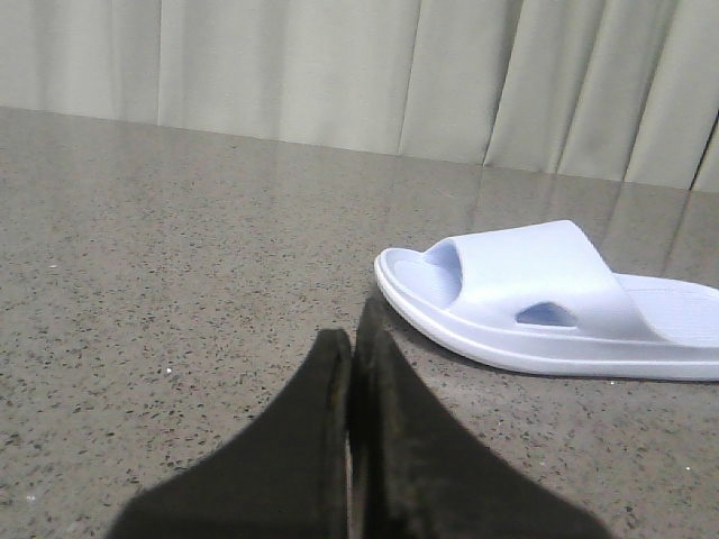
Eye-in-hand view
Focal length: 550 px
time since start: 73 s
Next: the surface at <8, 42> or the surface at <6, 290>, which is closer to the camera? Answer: The surface at <6, 290> is closer to the camera.
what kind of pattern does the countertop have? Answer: fine speckles, like granite
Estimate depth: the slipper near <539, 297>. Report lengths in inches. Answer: It's 11.5 inches away.
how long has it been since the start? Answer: 73 seconds
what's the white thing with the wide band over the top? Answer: it looks like a slipper.
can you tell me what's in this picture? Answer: a white slipper lies on a speckled brown surface in front of a pale curtain-like backdrop, with dark gripper fingers at the bottom.
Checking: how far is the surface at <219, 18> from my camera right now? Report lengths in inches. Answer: The surface at <219, 18> sits about 26.4 inches away.
